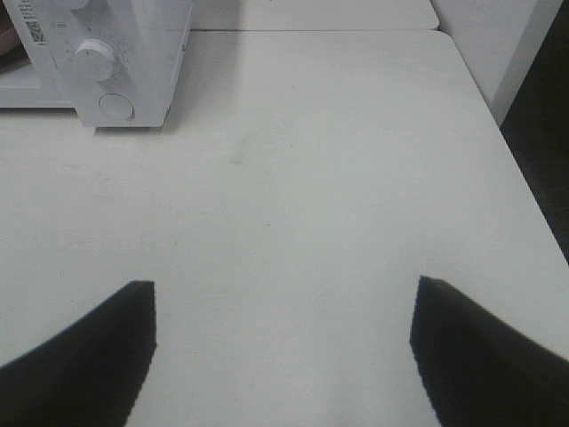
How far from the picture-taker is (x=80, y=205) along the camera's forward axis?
46.0cm

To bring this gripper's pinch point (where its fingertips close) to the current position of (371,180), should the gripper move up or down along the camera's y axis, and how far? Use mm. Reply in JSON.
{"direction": "up", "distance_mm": 49}

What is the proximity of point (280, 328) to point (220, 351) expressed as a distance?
0.053 metres

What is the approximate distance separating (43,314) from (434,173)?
41.0 cm

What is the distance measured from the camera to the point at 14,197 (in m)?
0.467

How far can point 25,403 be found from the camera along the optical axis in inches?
2.54

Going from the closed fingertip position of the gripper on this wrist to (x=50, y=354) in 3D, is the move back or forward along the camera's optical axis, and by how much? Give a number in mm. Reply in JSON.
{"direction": "back", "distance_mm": 40}

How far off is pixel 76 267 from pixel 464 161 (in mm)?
422

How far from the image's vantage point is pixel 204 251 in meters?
0.424

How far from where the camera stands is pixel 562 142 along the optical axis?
1.567 m

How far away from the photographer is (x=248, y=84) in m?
0.595

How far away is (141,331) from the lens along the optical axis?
0.107 metres

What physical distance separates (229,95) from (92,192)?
0.701ft

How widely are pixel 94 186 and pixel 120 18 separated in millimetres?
174

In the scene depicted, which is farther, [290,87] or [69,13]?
[290,87]

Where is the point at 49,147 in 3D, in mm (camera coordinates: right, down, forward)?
(-270, -56, 515)

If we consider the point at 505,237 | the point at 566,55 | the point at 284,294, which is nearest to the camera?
the point at 284,294

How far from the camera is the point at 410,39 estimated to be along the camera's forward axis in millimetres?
675

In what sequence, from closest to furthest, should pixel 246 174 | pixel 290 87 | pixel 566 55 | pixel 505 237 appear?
pixel 505 237
pixel 246 174
pixel 290 87
pixel 566 55

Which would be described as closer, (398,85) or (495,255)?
(495,255)

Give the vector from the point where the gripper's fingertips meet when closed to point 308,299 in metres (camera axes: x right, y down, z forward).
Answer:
(0.021, 0.060, 0.271)

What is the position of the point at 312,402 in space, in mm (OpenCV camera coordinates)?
(21, 155, 336)

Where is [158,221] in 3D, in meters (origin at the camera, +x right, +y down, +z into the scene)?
(-0.126, 0.026, 0.447)

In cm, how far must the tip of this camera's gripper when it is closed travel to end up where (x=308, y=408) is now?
24.9

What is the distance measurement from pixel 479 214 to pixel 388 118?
0.548 ft

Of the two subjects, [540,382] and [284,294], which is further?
[284,294]

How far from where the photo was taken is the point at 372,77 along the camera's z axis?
2.003 ft
